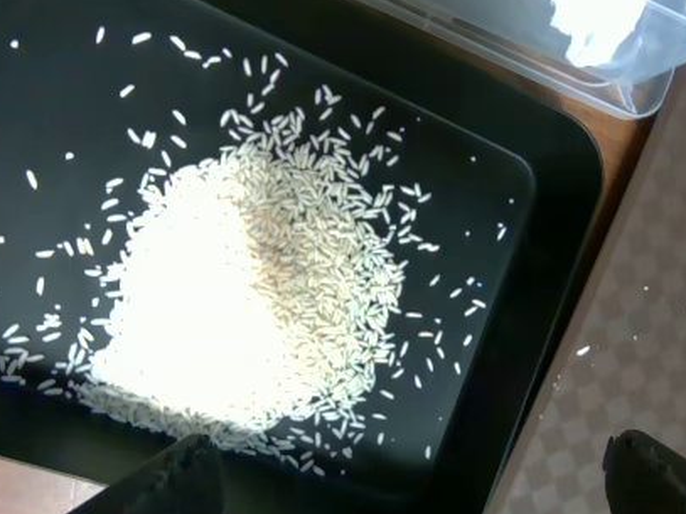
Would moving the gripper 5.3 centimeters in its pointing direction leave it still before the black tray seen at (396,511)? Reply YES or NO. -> YES.
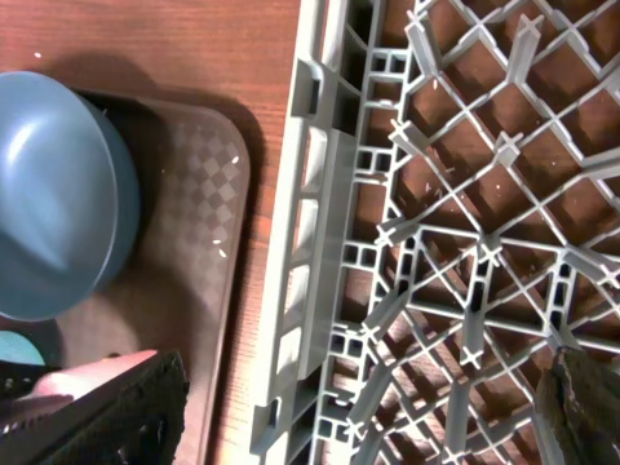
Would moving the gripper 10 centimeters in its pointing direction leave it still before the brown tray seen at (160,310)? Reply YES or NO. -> YES.
